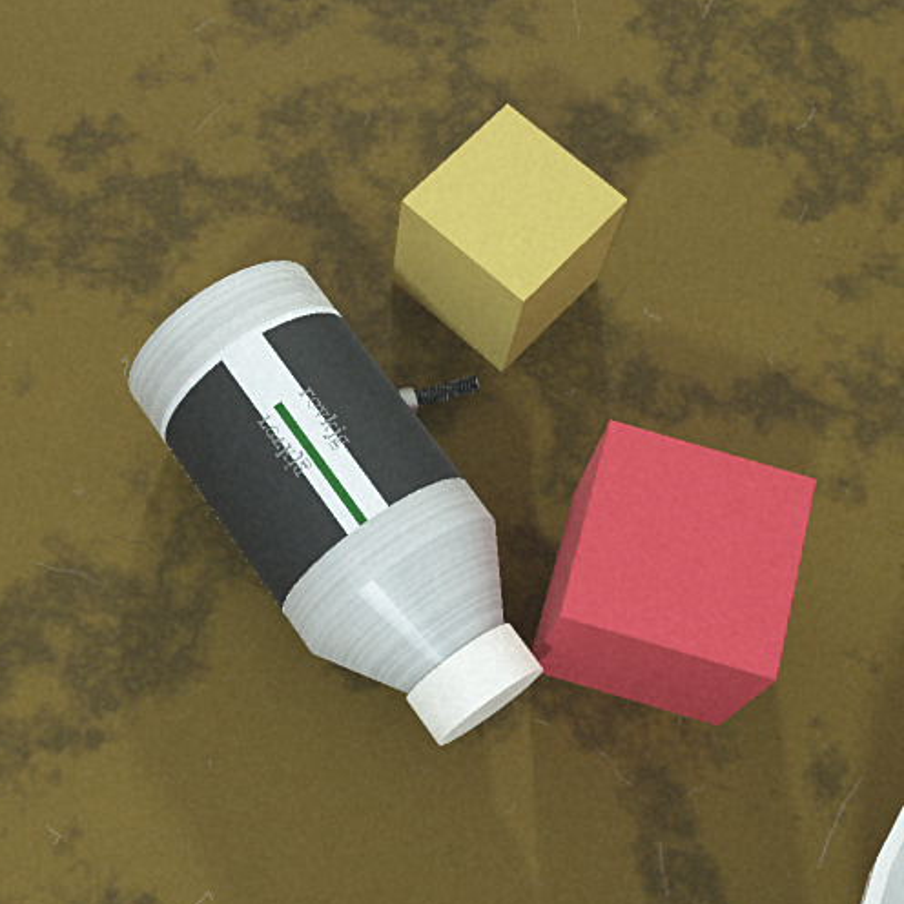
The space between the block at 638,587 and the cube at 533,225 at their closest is 3.9 centimetres.
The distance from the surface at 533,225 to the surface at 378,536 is 9.8 centimetres.
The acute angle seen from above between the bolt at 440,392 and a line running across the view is 18 deg.
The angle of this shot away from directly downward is 23 deg.
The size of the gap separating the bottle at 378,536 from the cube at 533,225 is 2.8 centimetres.
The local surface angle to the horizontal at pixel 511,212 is 0 deg.
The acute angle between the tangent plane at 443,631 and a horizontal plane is 32 deg.
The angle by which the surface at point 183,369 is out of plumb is 51 deg.
